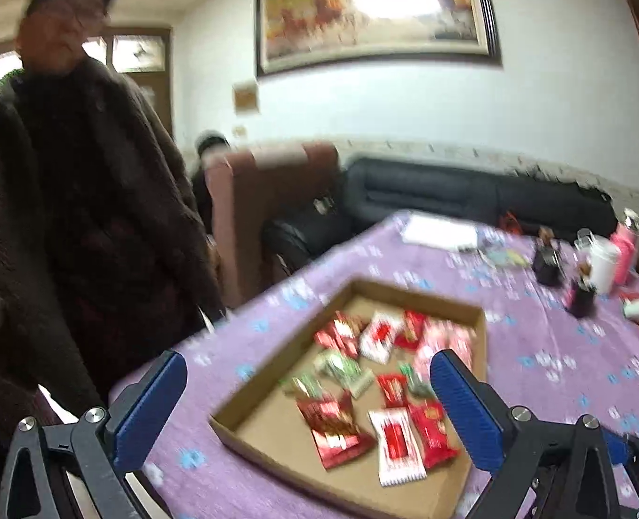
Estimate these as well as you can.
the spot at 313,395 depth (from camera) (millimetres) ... 247
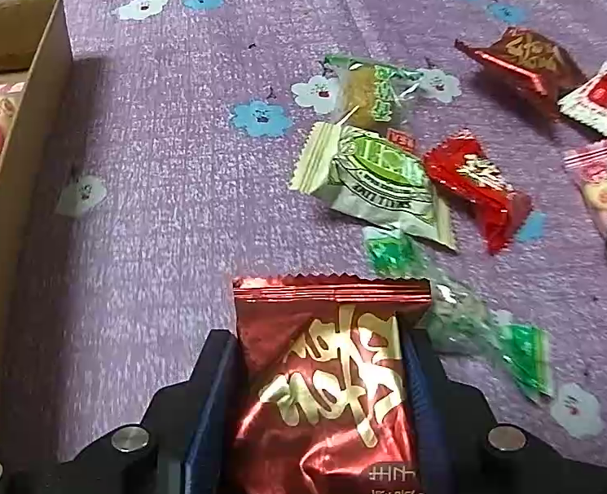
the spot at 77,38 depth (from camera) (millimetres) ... 209
